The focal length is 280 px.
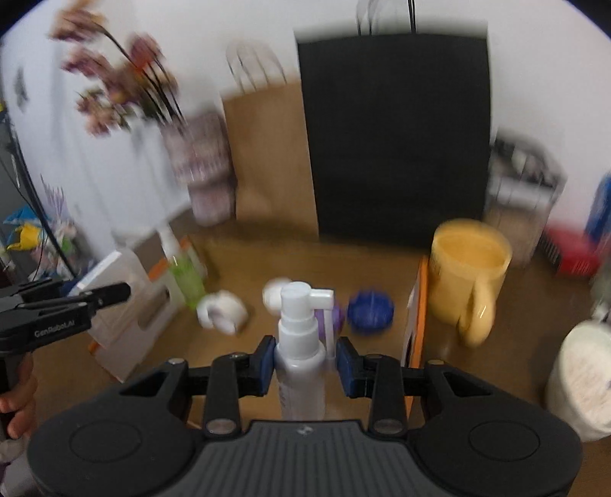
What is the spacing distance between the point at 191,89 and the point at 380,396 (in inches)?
26.81

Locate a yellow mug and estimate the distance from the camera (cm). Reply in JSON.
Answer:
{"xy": [463, 278], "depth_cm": 25.2}

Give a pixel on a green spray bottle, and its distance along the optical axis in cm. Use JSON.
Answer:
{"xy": [183, 275], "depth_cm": 35.0}

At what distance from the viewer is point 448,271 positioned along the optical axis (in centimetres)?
26.5

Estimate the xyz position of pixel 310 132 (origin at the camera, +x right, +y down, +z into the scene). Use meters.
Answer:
(0.005, -0.204, 0.370)

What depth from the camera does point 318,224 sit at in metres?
0.466

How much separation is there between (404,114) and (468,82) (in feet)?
0.310

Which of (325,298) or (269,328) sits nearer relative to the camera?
(325,298)

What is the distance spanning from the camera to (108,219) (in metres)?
1.103

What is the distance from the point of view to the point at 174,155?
484mm

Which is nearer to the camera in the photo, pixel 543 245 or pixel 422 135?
pixel 422 135

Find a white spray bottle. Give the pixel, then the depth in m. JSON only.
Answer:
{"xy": [300, 351], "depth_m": 0.118}

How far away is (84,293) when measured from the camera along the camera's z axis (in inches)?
7.27

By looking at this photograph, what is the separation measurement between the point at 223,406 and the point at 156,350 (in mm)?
333

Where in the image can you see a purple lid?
[336, 315]

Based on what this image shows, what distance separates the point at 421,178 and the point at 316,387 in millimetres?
310

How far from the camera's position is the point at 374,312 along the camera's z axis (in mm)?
306

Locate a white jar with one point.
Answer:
(580, 378)

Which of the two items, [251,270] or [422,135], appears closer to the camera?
[422,135]

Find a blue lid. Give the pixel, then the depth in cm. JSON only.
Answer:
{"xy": [370, 310], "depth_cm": 31.0}

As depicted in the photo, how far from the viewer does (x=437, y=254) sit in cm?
28.3

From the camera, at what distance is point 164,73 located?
0.417m

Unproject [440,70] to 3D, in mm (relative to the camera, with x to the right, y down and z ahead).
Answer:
(153, -233, 235)
